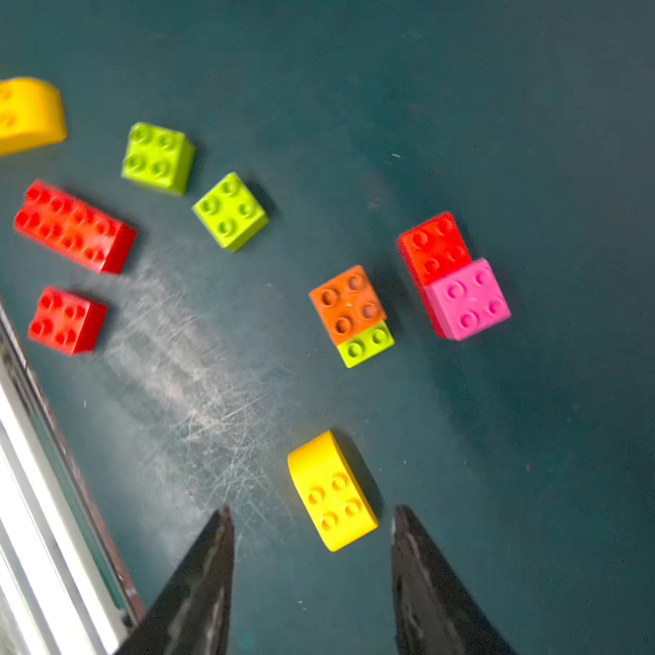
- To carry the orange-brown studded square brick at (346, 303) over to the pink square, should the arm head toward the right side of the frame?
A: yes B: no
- A
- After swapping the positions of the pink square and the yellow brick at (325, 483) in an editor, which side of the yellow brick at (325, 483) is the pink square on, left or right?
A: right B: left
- B
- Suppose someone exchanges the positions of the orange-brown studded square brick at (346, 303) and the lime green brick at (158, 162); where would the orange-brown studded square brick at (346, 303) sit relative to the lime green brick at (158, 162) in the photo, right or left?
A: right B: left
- B
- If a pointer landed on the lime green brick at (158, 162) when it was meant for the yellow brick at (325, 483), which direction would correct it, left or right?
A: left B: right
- B
